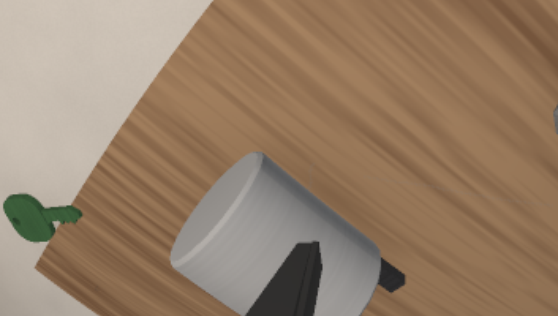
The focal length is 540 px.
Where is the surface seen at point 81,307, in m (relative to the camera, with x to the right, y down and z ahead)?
(-0.091, 0.068, 0.233)

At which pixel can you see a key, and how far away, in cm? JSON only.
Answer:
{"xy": [37, 217], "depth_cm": 19.9}

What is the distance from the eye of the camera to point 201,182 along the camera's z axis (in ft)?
0.566

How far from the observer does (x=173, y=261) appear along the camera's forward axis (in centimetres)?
14.4

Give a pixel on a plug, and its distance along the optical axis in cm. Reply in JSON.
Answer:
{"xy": [263, 236], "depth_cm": 13.4}

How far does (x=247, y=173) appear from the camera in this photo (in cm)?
14.2

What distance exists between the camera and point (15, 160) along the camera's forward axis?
0.625 feet

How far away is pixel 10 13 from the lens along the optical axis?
0.512ft

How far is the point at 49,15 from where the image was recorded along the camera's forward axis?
0.502 feet

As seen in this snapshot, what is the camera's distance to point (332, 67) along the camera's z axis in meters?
0.140

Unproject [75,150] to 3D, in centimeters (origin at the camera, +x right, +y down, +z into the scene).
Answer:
(-7.0, -0.1, 18.0)

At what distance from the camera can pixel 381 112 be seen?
0.145m
